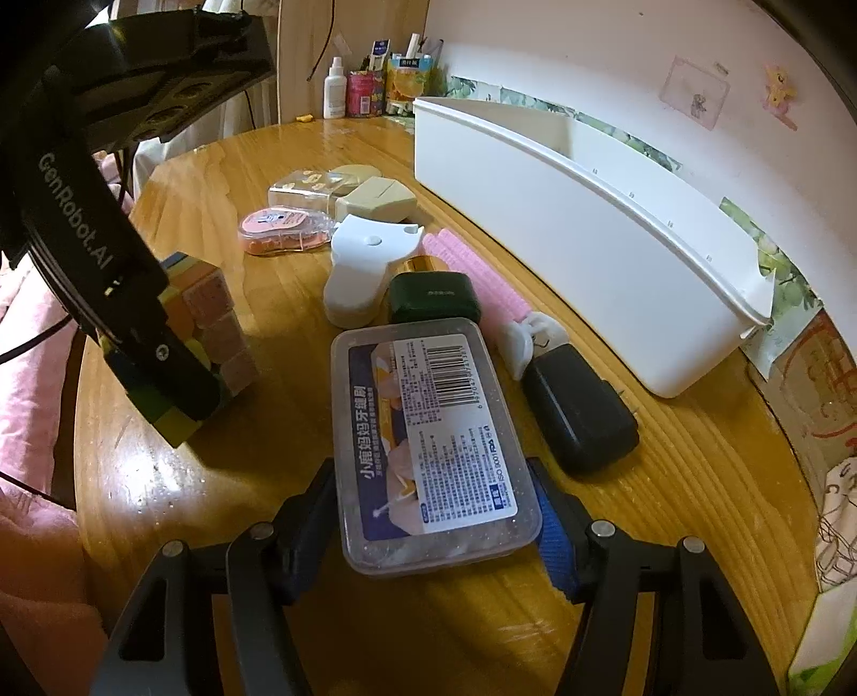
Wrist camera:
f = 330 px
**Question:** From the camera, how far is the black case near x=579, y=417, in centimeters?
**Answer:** 12.2 cm

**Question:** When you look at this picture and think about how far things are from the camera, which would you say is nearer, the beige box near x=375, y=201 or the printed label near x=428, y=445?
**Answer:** The printed label

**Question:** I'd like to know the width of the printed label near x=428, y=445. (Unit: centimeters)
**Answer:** 4.4 cm

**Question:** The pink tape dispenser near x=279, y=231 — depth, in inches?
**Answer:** 7.1 in

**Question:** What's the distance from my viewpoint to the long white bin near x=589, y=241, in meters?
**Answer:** 0.153 m

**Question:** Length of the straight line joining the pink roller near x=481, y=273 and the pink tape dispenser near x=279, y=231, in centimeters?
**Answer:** 13.0 cm

